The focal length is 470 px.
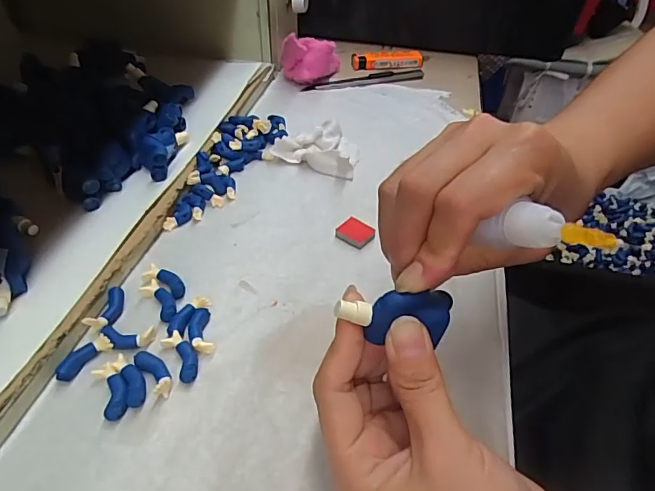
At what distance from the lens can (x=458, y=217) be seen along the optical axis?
0.168 meters

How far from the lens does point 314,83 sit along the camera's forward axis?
0.494 metres

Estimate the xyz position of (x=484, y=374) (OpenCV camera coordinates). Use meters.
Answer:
(0.085, 0.070, 0.256)

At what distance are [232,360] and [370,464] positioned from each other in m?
0.103

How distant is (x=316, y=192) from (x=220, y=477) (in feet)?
0.701

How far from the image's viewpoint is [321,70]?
49.4 centimetres

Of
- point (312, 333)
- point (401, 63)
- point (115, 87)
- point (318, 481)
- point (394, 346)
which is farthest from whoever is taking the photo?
point (401, 63)

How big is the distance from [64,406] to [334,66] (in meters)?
0.421

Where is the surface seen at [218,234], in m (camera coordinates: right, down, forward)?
(-0.075, -0.008, 0.327)

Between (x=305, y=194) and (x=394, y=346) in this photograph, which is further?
(x=305, y=194)

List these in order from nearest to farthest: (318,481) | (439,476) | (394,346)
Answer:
(439,476), (394,346), (318,481)

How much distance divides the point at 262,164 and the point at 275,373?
0.654ft

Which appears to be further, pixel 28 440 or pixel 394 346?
pixel 28 440

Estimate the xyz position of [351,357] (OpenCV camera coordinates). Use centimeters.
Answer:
(1.0, 4.4, 18.7)

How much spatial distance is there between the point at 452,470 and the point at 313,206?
22.2 centimetres

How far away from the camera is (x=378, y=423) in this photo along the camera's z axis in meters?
0.198

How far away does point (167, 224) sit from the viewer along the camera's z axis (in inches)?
12.83

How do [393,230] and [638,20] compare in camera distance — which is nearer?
[393,230]

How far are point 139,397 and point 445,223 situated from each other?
16.6cm

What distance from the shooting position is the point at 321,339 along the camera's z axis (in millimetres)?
264

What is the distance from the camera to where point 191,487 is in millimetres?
205

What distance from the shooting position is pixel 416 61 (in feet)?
1.786

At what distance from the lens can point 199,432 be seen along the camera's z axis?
0.224m
